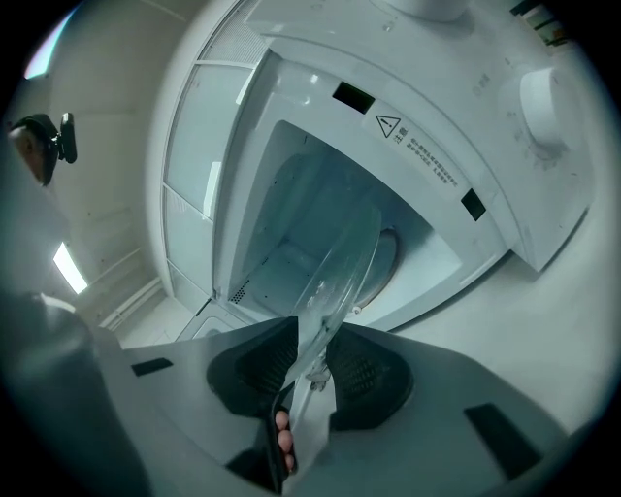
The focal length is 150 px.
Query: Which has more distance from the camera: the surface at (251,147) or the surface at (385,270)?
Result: The surface at (385,270)
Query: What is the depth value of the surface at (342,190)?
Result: Around 0.31 m
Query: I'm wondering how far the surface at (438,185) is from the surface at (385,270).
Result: Around 0.15 m
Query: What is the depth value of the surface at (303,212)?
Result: Around 0.37 m
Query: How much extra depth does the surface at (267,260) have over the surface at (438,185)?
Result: Around 0.28 m
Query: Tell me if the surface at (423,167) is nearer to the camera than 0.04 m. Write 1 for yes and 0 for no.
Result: 0
